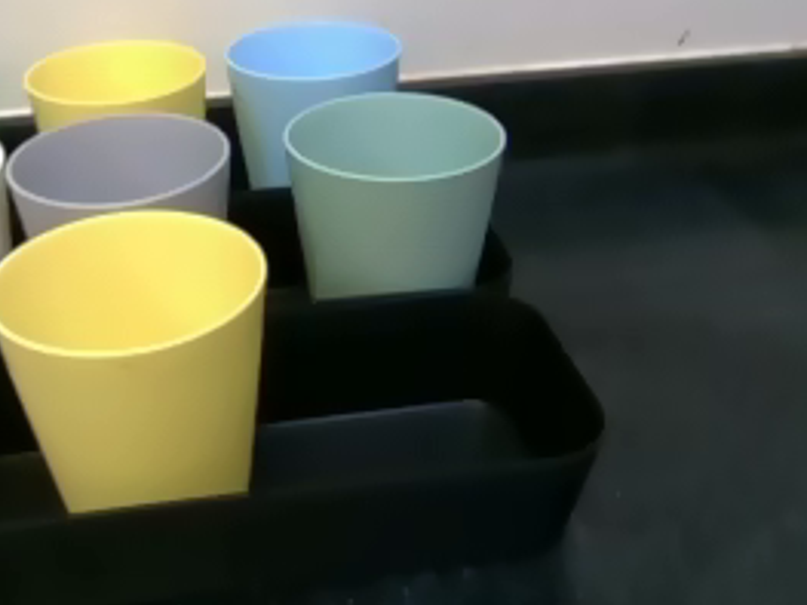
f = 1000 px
In image terms, the vertical direction the black tray at (428, 434) must move to reach the green cup at (394, 152) is up.
The answer for where the yellow cup at (121, 299) is vertically in the image relative to the green cup at (394, 152) is down.
Taking the yellow cup at (121, 299) as reference, the black tray at (428, 434) appears on the right side in the photo.
Which way the yellow cup at (121, 299) moves to reach the green cup at (394, 152), left or right in the image: right.
